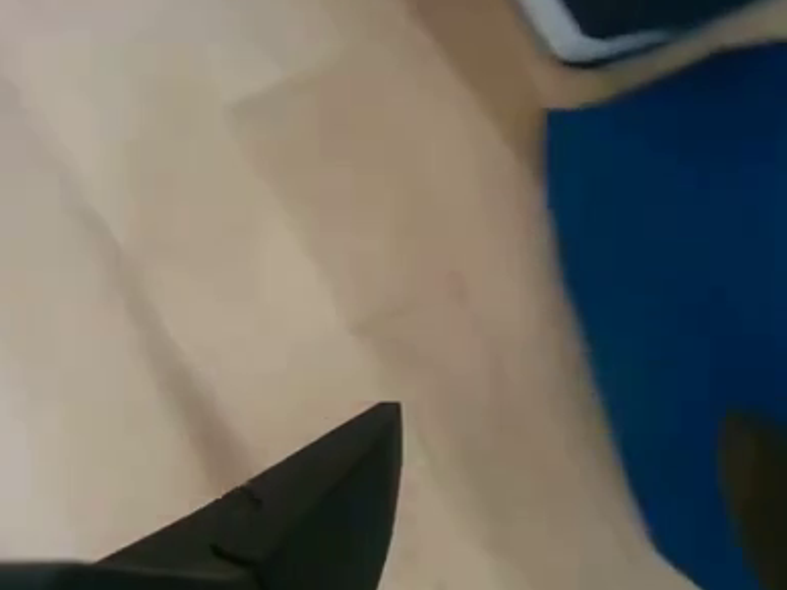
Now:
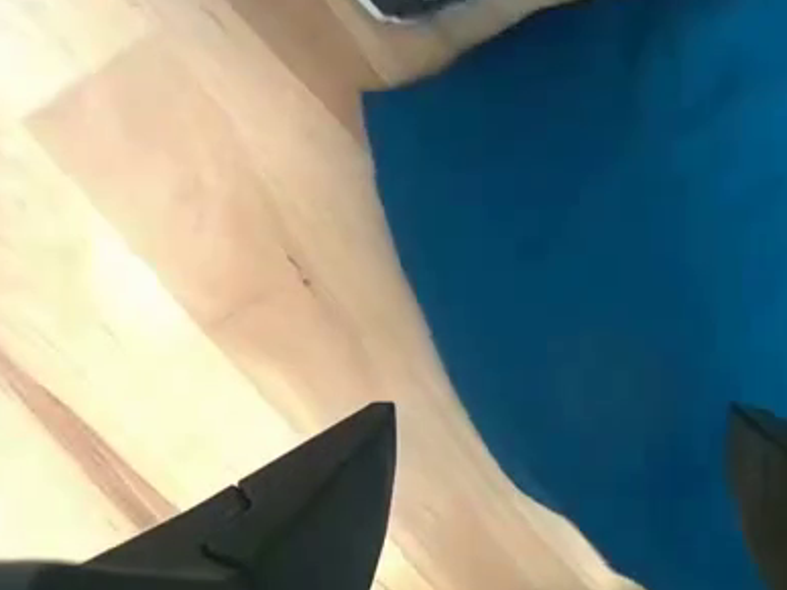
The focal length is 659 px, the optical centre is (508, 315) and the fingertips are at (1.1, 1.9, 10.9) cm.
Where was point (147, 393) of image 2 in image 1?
[284, 386]
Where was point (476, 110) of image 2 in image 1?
[657, 131]
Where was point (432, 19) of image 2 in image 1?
[601, 69]
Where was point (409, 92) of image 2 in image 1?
[592, 113]
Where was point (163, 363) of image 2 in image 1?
[306, 357]
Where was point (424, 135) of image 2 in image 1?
[599, 152]
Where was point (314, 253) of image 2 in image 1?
[472, 267]
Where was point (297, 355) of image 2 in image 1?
[439, 364]
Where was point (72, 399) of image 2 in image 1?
[211, 385]
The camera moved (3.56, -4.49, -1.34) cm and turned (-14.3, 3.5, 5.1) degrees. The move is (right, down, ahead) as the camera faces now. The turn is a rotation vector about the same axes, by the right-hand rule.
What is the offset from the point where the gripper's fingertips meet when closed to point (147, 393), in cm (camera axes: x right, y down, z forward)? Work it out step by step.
Same point in image 1: (284, 386)
Lens distortion: small
With the camera's turn undone = (284, 386) rotated by (14.3, -3.5, -5.1) degrees = (238, 243)
Shift in y = 243 - 393 = -150 px
Pixels from centre = 243 - 315 = -72 px
Depth = (focal length · move down - pixels from centre · move ahead) / shift = (659 · (-4.49) - (-72) · (-1.34)) / (-150) = (-2958.91 - 96.48) / (-150) = -3055.39 / (-150) = 20.4 cm
Right of the camera = (x - centre x) · depth / focal length = (147 - 508) · 20.4 / 659 = -11.2 cm
Down from the camera = (y - centre y) · depth / focal length = (393 - 315) · 20.4 / 659 = 2.4 cm
Offset = (right, down, depth) - fingertips = (-11.2, 2.4, 20.4) - (1.1, 1.9, 10.9) = (-12.3, 0.5, 9.5) cm
Would closing now pinch that exact spot? no
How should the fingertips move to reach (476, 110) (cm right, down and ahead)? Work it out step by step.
Same point in image 1: (657, 131)
Lens distortion: small
With the camera's turn undone = (657, 131) rotated by (14.3, -3.5, -5.1) degrees = (603, -73)
Shift in y = -73 - 110 = -183 px
Pixels from centre = -73 - 315 = -388 px
Depth = (focal length · move down - pixels from centre · move ahead) / shift = (659 · (-4.49) - (-388) · (-1.34)) / (-183) = (-2958.91 - 519.92) / (-183) = -3478.83 / (-183) = 19.0 cm
Right of the camera = (x - centre x) · depth / focal length = (476 - 508) · 19.0 / 659 = -0.9 cm
Down from the camera = (y - centre y) · depth / focal length = (110 - 315) · 19.0 / 659 = -5.9 cm
Offset = (right, down, depth) - fingertips = (-0.9, -5.9, 19.0) - (1.1, 1.9, 10.9) = (-2.0, -7.8, 8.1) cm
Would closing now pinch that exact spot? no
